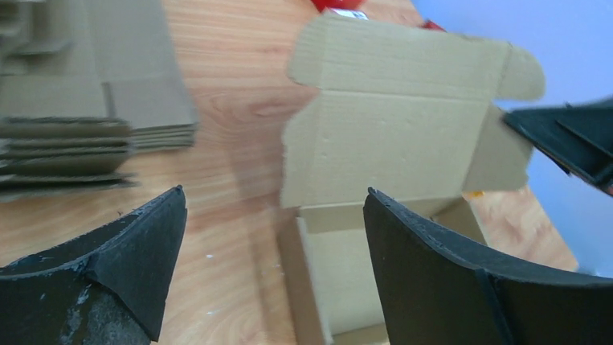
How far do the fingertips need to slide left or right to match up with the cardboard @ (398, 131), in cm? My estimate is 9.7 cm right.
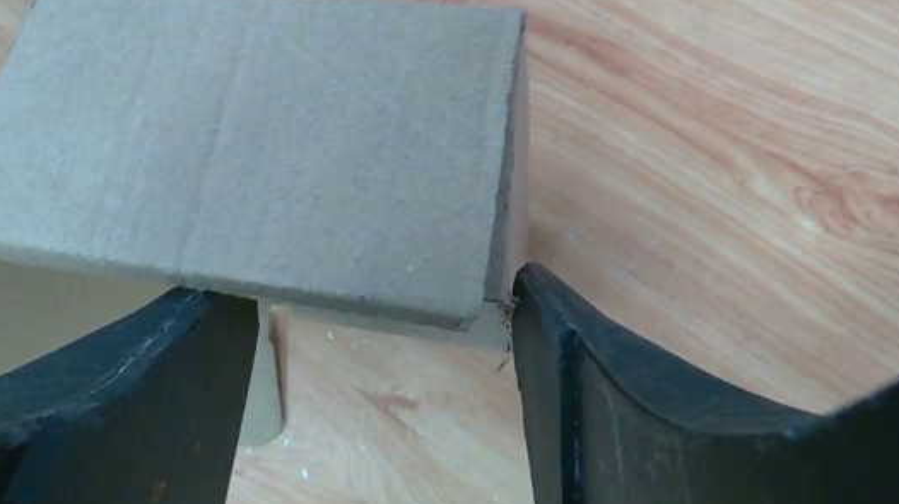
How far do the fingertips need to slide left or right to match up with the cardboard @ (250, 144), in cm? My estimate is 2.0 cm left.
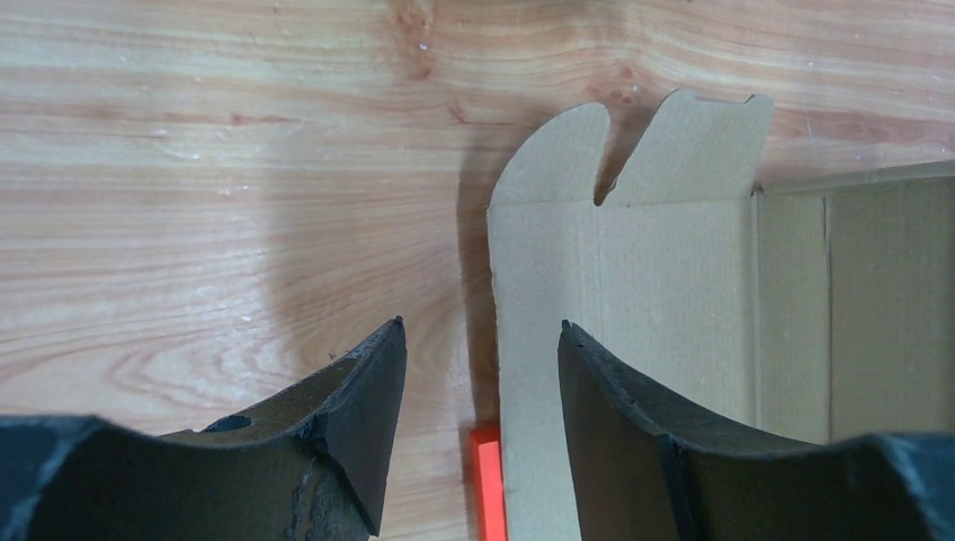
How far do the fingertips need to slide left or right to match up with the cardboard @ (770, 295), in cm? My estimate is 14.3 cm right.
